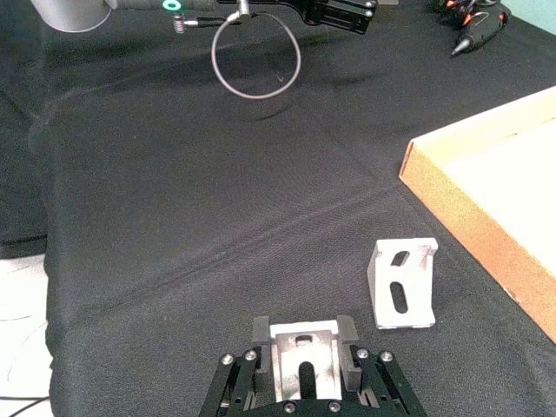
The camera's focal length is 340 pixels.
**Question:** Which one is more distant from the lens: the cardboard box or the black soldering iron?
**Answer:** The black soldering iron.

